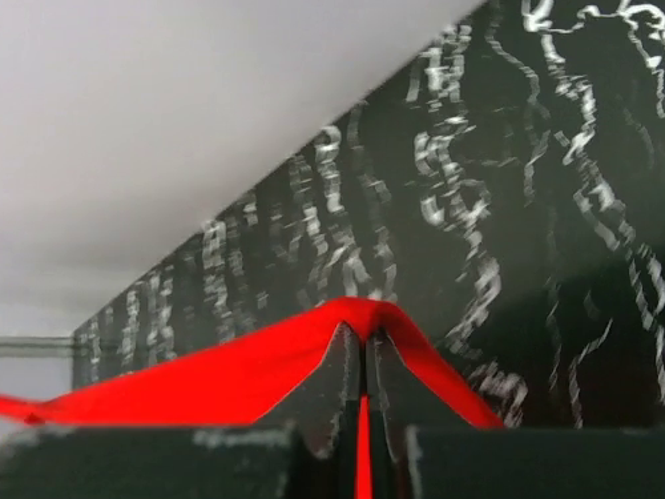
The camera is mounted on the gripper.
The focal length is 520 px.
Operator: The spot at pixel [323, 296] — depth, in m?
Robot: 0.473 m
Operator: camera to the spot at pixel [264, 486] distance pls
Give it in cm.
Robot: 3.2 cm
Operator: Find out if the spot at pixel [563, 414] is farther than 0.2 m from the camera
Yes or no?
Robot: Yes
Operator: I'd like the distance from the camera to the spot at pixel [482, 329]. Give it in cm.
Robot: 34.5 cm
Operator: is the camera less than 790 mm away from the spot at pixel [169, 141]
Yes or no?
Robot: Yes
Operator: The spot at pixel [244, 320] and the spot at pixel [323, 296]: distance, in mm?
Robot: 130 mm
